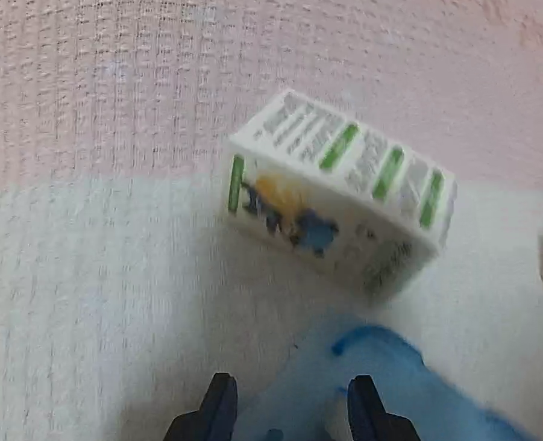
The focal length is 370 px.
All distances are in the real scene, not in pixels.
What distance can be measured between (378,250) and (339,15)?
13.4 centimetres

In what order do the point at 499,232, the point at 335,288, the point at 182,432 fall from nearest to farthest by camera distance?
the point at 182,432
the point at 335,288
the point at 499,232

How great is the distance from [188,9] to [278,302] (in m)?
0.144

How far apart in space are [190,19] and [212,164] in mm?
76

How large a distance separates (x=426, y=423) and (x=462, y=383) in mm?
29

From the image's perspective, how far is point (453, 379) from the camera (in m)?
0.135

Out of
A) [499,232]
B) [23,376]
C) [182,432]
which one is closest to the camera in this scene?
[182,432]

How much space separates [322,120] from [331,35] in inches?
2.85

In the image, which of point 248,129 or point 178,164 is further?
point 178,164

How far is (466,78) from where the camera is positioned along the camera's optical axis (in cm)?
21.3

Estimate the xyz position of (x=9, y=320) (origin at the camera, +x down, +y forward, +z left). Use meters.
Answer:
(0.033, 0.117, 0.106)

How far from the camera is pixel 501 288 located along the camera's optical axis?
0.175 m

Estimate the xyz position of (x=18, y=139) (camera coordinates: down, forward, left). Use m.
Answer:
(-0.048, 0.153, 0.128)

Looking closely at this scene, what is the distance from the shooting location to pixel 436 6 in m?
0.187

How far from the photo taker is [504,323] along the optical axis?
160 mm

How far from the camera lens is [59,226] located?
0.483ft

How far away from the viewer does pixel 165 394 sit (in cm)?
11.3

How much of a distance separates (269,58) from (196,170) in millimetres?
69

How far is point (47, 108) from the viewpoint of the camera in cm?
15.3

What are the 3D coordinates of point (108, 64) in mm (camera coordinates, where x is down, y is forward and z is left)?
(-78, 155, 78)

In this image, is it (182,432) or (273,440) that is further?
(273,440)

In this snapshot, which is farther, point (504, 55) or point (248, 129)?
point (504, 55)

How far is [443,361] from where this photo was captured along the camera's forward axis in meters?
0.140
